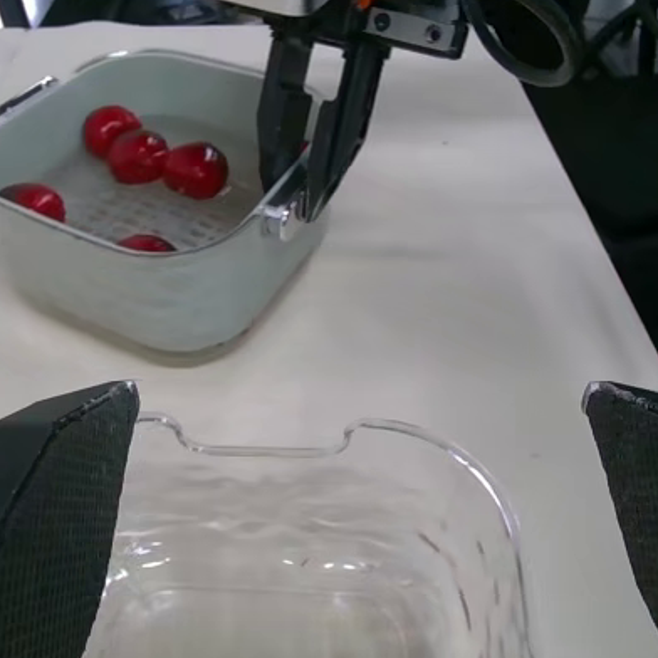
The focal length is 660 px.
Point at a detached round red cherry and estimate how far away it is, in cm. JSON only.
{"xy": [197, 168], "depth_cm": 32.4}
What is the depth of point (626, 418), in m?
0.09
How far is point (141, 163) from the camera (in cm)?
33.5
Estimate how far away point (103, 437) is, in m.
0.09
